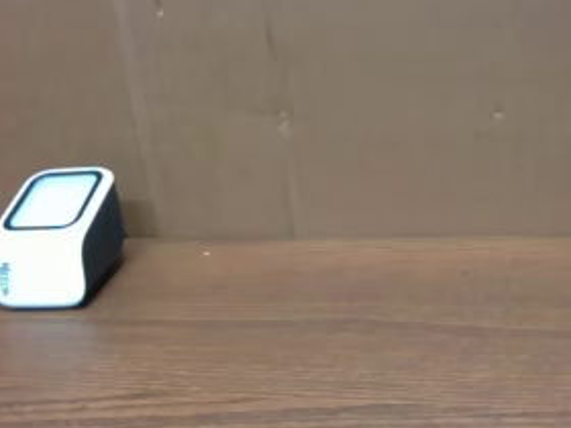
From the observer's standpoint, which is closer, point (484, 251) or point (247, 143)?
point (484, 251)

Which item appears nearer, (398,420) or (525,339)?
(398,420)

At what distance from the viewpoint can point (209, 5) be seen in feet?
1.982

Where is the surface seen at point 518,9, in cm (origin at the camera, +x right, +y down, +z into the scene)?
(19.1, -16.6, 54.0)

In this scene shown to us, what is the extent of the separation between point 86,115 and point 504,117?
401 mm

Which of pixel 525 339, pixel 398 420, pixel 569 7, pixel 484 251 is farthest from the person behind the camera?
pixel 484 251

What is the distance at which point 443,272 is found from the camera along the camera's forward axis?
1.823ft

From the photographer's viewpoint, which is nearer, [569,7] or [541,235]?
[569,7]

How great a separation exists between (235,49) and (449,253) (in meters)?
0.267

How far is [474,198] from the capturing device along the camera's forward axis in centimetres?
60.9

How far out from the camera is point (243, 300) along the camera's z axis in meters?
0.549

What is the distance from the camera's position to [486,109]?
57.6cm

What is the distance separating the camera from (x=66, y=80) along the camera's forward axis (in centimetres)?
66.8

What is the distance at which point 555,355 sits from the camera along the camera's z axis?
425mm

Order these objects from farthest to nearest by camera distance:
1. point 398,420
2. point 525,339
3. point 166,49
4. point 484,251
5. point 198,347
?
1. point 166,49
2. point 484,251
3. point 198,347
4. point 525,339
5. point 398,420

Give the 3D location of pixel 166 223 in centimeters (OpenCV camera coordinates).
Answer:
(-12.3, 1.1, 70.2)

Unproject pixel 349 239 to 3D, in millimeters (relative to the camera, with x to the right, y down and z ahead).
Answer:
(64, 25, 643)

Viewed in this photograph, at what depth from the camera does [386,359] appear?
1.454ft

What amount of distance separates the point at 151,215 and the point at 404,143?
274mm

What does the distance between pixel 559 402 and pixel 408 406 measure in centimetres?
9.0

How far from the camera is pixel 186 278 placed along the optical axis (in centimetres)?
60.5

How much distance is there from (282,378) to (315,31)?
30.9 cm

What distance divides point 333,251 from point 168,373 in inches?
8.66
